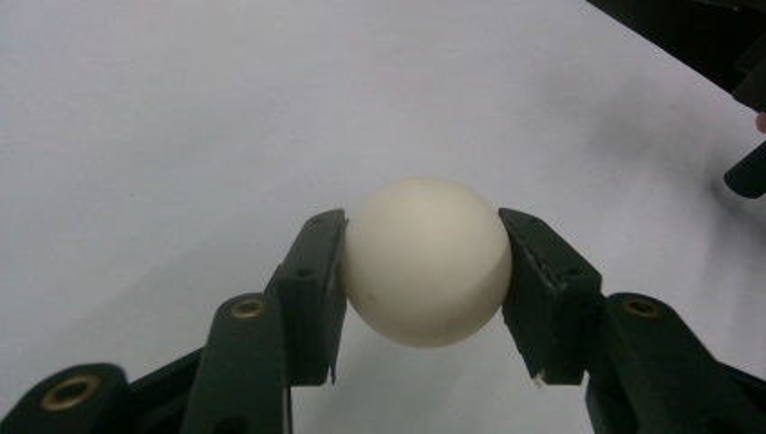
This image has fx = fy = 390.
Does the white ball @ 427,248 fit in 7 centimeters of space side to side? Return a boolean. true
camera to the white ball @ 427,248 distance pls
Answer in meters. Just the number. 0.072
